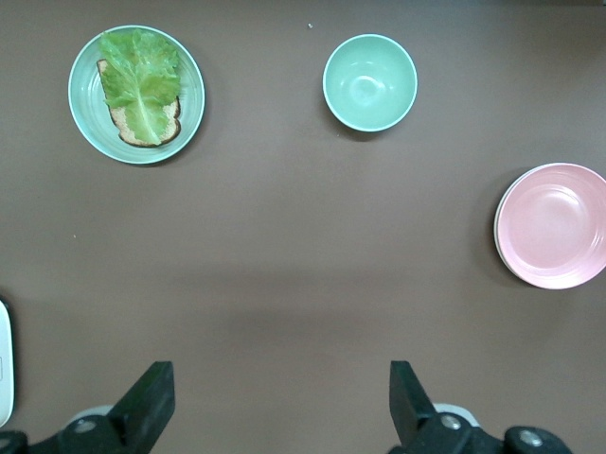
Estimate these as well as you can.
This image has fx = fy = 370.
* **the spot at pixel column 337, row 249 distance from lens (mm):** 591
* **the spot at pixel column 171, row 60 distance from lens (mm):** 537
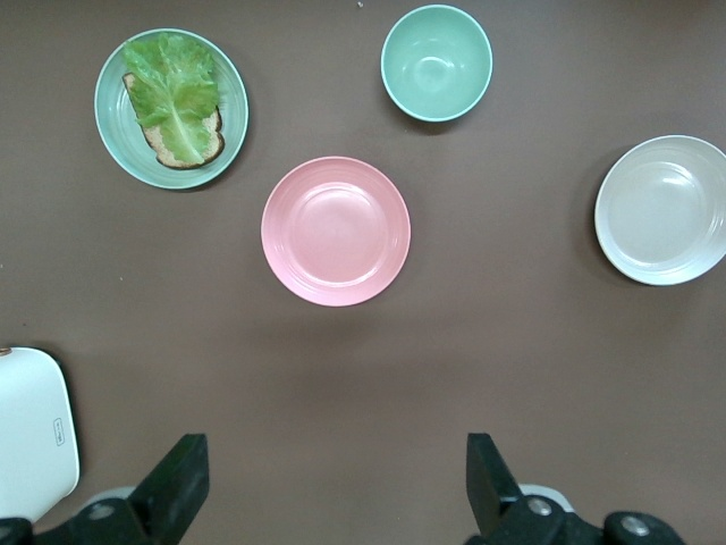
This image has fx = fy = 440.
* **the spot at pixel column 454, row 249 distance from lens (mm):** 610
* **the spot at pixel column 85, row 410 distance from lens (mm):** 648
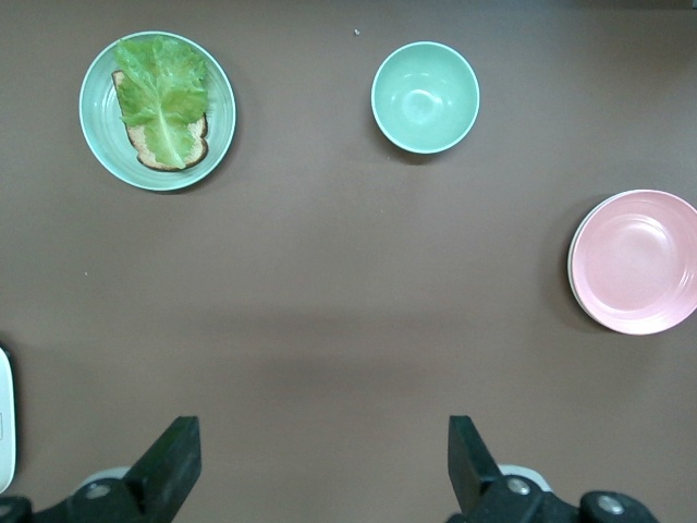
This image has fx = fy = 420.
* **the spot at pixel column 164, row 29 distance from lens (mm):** 556
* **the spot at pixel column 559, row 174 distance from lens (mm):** 582
